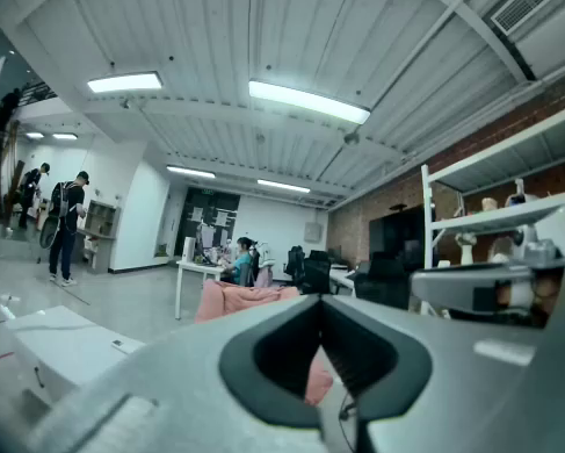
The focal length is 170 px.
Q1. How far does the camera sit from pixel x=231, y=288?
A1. 1.14 m.

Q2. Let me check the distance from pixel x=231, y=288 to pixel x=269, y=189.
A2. 3.99 m.

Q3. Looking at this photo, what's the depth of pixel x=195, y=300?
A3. 2.87 m.

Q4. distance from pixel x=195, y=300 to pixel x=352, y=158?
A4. 3.75 m.

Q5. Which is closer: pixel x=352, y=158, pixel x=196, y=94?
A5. Pixel x=196, y=94.

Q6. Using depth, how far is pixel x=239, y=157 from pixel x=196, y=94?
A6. 1.73 m.

